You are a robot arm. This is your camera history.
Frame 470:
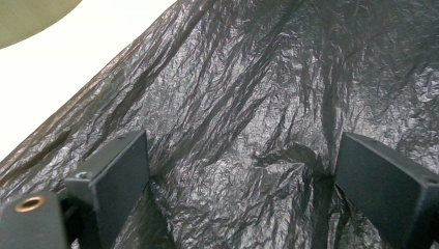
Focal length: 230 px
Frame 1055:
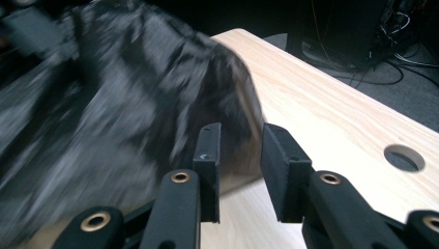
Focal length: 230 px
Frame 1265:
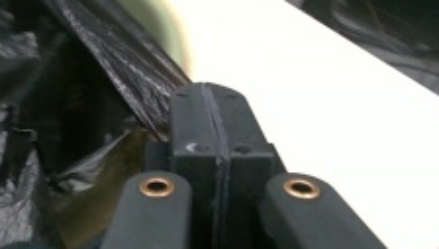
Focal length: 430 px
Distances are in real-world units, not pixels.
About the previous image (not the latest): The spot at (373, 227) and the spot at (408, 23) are 1993 mm apart.
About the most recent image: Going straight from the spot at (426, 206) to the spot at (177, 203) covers 350 mm.
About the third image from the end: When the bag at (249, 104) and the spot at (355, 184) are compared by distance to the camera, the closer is the spot at (355, 184).
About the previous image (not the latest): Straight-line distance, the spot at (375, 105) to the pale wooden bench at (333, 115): 84 mm.
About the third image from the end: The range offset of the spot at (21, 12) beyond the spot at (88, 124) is 27 mm.
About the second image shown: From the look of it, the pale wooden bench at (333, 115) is 397 mm from the camera.
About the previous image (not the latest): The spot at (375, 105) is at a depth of 405 mm.
